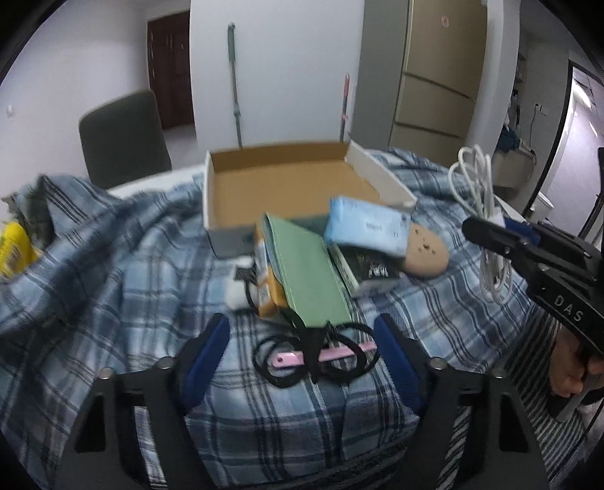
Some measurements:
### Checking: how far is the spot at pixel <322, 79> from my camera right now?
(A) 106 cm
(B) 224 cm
A

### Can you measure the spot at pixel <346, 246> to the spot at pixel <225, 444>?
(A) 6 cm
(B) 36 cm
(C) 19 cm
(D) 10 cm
C

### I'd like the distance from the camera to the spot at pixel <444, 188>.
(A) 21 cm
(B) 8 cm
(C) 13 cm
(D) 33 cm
D

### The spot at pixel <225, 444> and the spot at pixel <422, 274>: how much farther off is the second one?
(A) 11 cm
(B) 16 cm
A

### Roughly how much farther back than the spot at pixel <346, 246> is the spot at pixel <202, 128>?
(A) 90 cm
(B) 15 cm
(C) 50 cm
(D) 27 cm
A

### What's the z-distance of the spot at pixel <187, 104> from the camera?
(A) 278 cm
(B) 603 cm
A

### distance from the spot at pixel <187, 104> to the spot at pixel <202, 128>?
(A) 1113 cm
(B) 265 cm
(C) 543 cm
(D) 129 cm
B

